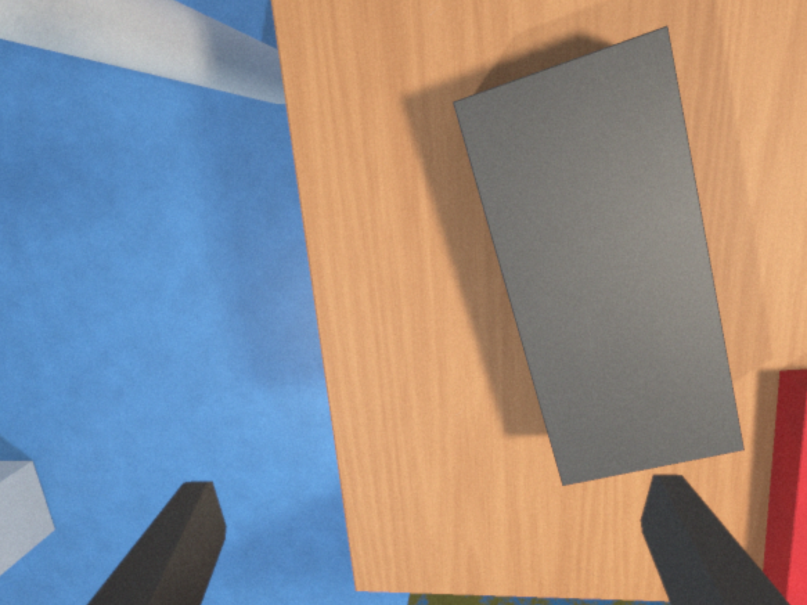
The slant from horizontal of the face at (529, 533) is 0 deg.
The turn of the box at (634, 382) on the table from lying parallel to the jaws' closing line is 73 deg.
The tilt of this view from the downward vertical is 18 deg.
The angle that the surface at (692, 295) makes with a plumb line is 90 deg.
